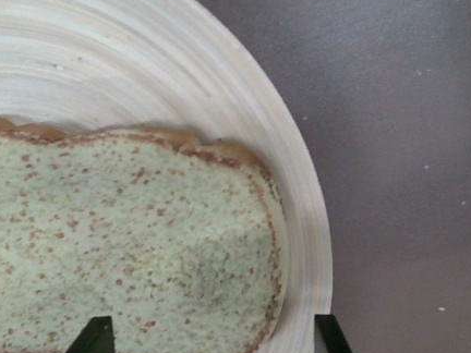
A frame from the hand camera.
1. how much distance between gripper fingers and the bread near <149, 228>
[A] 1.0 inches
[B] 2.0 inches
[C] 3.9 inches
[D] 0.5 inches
[B]
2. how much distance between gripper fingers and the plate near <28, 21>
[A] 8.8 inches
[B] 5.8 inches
[B]
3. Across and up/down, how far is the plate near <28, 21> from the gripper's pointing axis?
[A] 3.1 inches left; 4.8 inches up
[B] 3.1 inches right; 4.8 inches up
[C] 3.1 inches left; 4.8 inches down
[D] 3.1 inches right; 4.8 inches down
[A]
